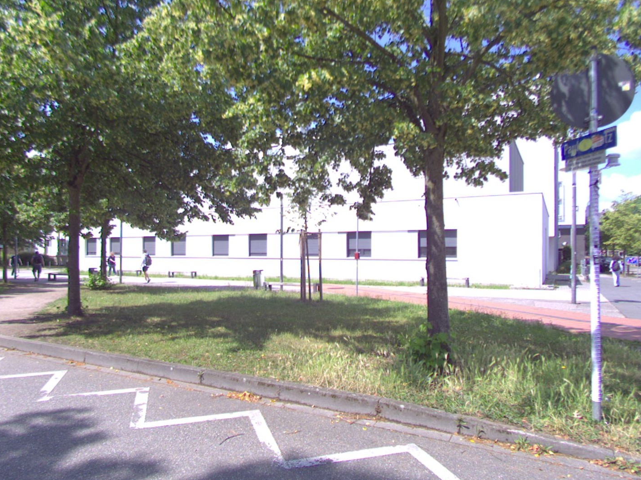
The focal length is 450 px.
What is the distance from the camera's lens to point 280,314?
33.3ft

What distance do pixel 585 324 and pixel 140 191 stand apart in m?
10.5

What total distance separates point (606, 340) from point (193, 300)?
34.1ft

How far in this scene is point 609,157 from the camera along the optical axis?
3.71 meters

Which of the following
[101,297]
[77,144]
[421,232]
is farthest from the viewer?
[421,232]

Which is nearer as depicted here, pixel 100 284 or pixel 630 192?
pixel 100 284

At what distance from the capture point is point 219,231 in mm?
31081

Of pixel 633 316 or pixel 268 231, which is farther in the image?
pixel 268 231

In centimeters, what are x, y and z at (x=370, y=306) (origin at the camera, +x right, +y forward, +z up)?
(133, 1240, -175)

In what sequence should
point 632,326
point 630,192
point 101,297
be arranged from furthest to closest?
point 630,192, point 101,297, point 632,326

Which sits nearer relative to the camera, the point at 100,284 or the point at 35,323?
the point at 35,323

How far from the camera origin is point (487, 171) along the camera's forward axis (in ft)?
18.5

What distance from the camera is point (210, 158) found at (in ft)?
26.1

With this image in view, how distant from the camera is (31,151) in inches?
363

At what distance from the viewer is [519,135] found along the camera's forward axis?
6235 mm

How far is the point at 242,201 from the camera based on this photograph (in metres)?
9.42

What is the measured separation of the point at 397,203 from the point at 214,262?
1351 centimetres

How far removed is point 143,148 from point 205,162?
276cm

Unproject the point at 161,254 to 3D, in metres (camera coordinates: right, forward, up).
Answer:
(-12.21, 33.75, -1.10)

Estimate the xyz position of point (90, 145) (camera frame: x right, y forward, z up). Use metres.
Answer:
(-4.42, 8.39, 1.76)

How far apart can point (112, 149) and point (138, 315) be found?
3428mm

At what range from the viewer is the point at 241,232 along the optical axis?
30.3m

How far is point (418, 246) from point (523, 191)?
5.72 m
